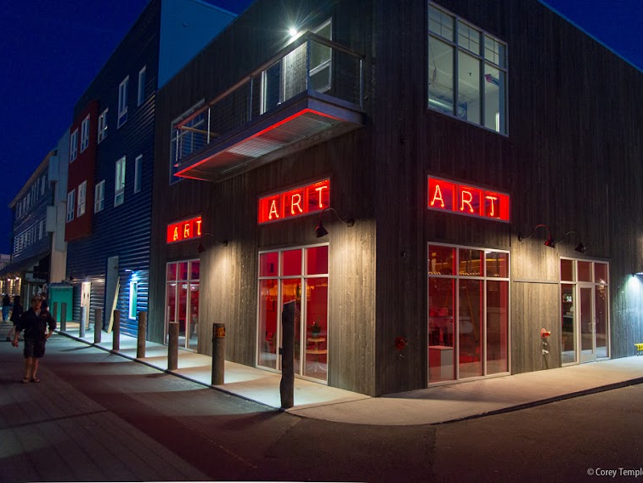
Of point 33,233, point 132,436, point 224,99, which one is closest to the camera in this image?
point 132,436

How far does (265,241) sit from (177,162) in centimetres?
358

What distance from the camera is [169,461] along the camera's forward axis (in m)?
5.86

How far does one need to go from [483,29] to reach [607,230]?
7.25 metres

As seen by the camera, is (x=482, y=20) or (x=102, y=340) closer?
(x=482, y=20)

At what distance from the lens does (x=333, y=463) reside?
19.2 feet

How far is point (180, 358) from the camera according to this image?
579 inches

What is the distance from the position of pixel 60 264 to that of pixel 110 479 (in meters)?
30.4

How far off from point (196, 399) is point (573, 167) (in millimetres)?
11468

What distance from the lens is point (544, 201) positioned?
1347 cm

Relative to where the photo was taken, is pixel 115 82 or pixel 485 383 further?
pixel 115 82

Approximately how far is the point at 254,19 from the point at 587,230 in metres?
10.8

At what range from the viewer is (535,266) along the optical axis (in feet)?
42.5

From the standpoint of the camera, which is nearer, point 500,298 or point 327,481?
point 327,481

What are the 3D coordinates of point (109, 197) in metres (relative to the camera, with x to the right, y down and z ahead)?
(-9.70, -2.01, 24.59)

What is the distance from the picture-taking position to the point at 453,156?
1119 centimetres

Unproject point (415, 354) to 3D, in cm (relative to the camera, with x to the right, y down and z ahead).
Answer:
(179, 214, 1013)

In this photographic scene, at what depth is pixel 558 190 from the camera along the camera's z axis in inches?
548

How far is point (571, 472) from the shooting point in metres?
5.61

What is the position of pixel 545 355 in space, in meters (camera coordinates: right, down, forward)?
(5.41, 2.73, 12.83)

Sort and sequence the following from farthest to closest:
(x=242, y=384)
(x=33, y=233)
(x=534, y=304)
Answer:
1. (x=33, y=233)
2. (x=534, y=304)
3. (x=242, y=384)

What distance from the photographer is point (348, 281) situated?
1024 centimetres

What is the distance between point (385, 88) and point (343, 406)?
587cm
